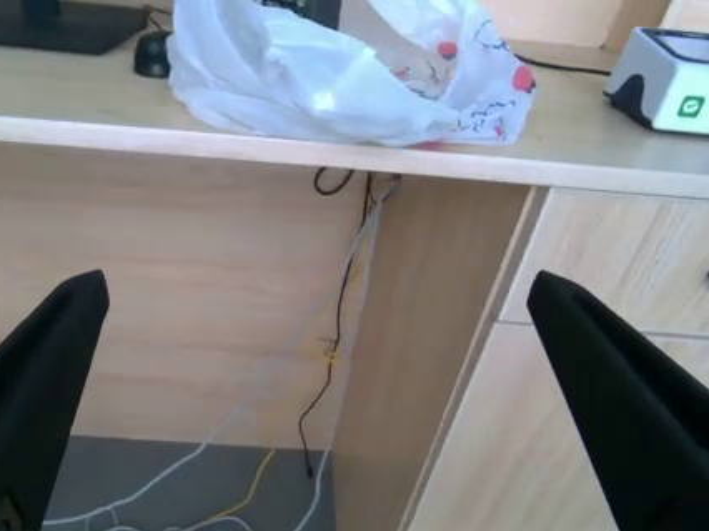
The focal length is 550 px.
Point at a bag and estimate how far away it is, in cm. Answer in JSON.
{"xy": [333, 75], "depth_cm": 30.6}
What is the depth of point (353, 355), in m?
1.070
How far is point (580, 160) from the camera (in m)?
0.404
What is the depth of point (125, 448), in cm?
128.5
